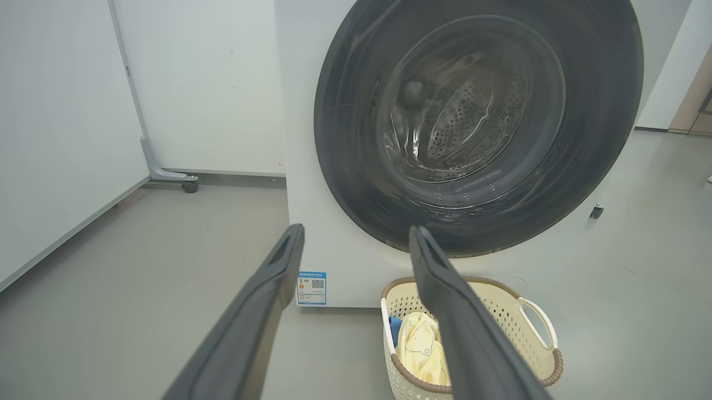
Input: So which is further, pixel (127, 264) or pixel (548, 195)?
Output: pixel (127, 264)
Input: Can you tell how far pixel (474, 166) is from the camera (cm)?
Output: approximately 51.0cm
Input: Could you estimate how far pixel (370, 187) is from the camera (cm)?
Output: approximately 45.2cm
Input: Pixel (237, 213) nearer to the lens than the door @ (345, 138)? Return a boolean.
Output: false
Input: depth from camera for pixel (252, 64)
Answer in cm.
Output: approximately 91.8cm
